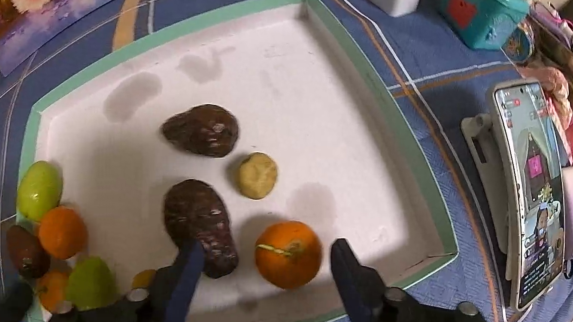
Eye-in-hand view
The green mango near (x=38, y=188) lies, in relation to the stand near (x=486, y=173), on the left side of it in the image.
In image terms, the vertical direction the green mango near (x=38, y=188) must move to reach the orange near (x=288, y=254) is down.
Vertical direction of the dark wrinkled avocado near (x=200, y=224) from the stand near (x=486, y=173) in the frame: down
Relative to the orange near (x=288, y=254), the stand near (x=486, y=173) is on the right in the image.
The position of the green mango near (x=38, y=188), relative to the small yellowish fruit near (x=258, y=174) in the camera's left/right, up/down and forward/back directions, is 17 centimetres left, 1 centimetre down and 1 centimetre forward.
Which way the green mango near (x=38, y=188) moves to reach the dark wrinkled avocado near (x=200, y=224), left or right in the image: right.
